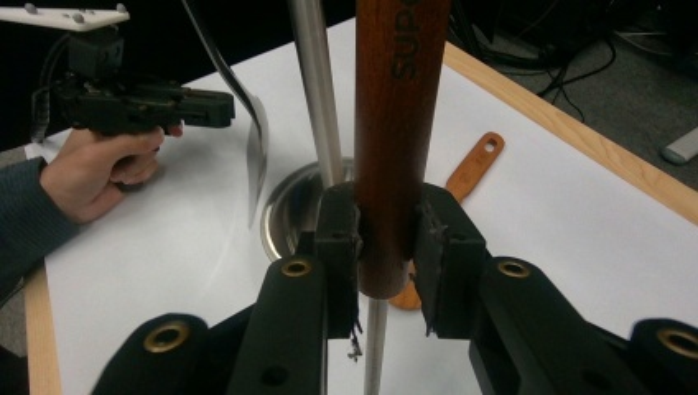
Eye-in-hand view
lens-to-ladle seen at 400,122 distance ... 8cm.
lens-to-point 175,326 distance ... 6cm.
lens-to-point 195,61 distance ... 129cm.
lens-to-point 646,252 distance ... 30cm.
